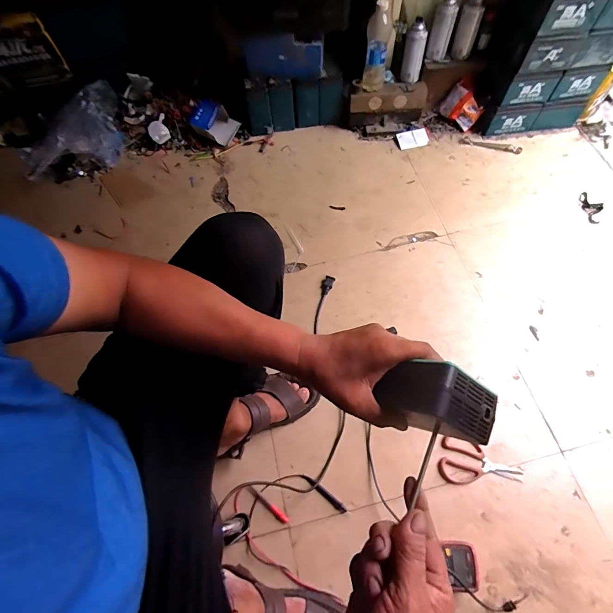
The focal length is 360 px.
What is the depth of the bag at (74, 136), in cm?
113.2
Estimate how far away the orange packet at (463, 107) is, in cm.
117.1
